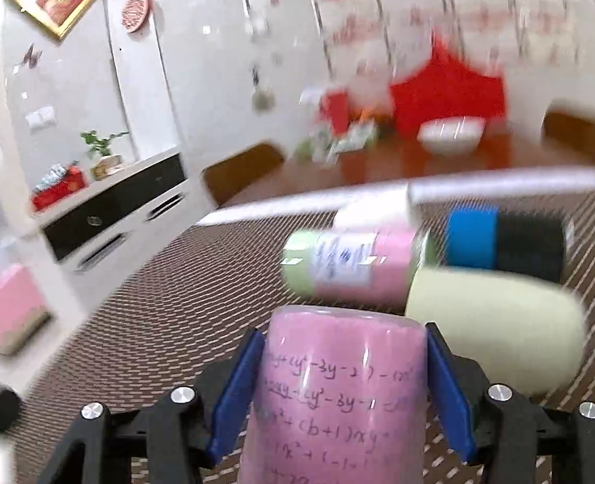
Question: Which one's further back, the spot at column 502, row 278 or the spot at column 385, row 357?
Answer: the spot at column 502, row 278

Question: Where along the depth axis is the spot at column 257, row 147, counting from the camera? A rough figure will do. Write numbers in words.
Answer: one thousand one hundred twenty-one millimetres

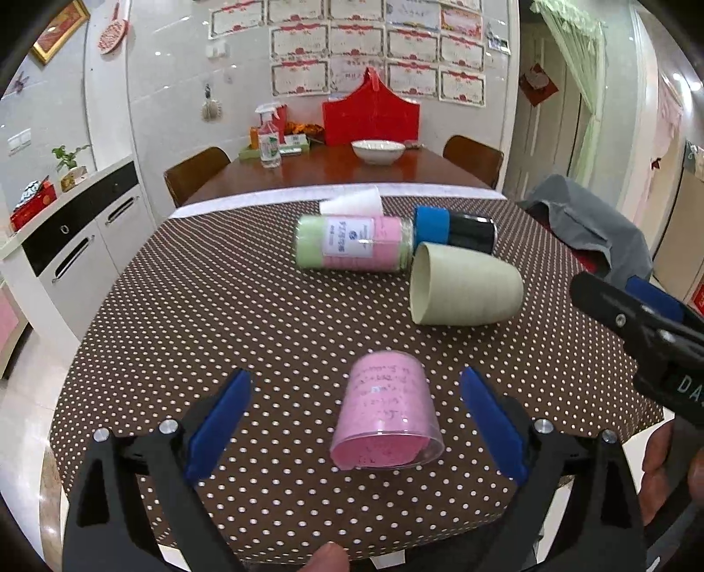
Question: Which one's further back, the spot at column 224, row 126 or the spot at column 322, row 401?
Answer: the spot at column 224, row 126

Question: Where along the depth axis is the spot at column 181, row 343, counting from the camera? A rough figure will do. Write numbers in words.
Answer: two hundred forty-six millimetres

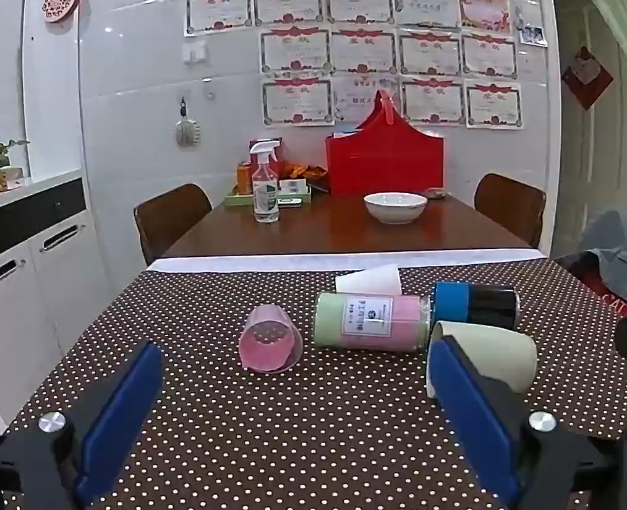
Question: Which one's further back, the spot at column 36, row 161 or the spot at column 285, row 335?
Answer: the spot at column 36, row 161

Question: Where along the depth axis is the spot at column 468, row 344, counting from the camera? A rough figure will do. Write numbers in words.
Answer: three hundred thirty millimetres

